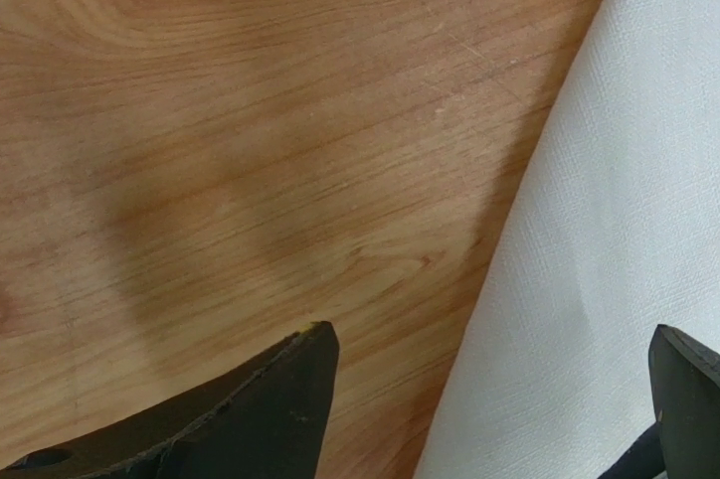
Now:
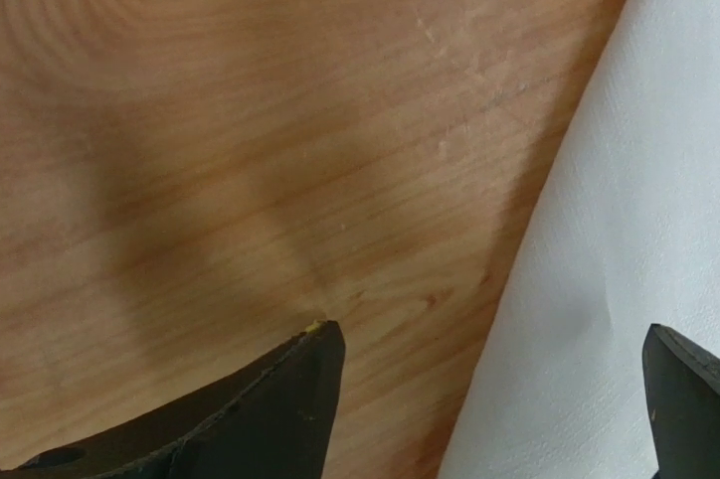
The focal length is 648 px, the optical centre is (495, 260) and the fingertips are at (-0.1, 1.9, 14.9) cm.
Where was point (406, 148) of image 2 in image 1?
[405, 113]
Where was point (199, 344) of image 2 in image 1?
[205, 291]
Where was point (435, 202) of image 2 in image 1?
[431, 165]
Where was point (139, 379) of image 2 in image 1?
[147, 323]
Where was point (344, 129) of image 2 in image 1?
[348, 93]
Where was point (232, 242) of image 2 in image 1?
[240, 194]
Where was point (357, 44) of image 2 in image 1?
[363, 15]
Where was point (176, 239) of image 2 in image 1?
[189, 187]
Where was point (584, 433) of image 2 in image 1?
[572, 387]
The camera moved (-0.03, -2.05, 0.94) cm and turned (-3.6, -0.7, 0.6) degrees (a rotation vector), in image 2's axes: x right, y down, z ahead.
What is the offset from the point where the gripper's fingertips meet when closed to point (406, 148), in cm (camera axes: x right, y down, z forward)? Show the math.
Same point in image 1: (405, 113)
Lens distortion: small
Corrected for the turn = (405, 113) rotated by (3.6, 0.7, -0.6) degrees = (410, 71)
Shift in y = 71 − 148 = -77 px
Pixels from centre = 71 − 260 = -189 px
Depth = (focal length × move down − pixels from centre × move ahead) / shift = (648 × (-2.05) − (-189) × 0.94) / (-77) = (-1328.4 − (-177.66)) / (-77) = -1150.74 / (-77) = 14.9 cm
Right of the camera = (x − centre x) × depth / focal length = (406 − 495) × 14.9 / 648 = -2.0 cm
Down from the camera = (y − centre y) × depth / focal length = (148 − 260) × 14.9 / 648 = -2.6 cm
Offset = (right, down, depth) − fingertips = (-2.0, -2.6, 14.9) − (-0.1, 1.9, 14.9) = (-1.9, -4.5, 0.0) cm
If I closed now, would that point be between the fingertips? no
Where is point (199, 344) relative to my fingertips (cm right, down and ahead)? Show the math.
Same point in image 1: (205, 291)
Lens distortion: small
Corrected for the turn = (205, 291) rotated by (3.6, 0.7, -0.6) degrees = (215, 253)
Shift in y = 253 − 344 = -91 px
Pixels from centre = 253 − 260 = -7 px
Depth = (focal length × move down − pixels from centre × move ahead) / shift = (648 × (-2.05) − (-7) × 0.94) / (-91) = (-1328.4 − (-6.58)) / (-91) = -1321.82 / (-91) = 14.5 cm
Right of the camera = (x − centre x) × depth / focal length = (199 − 495) × 14.5 / 648 = -6.6 cm
Down from the camera = (y − centre y) × depth / focal length = (344 − 260) × 14.5 / 648 = 1.9 cm
Offset = (right, down, depth) − fingertips = (-6.6, 1.9, 14.5) − (-0.1, 1.9, 14.9) = (-6.5, 0.0, -0.4) cm
If I closed now, would that point be between the fingertips? no
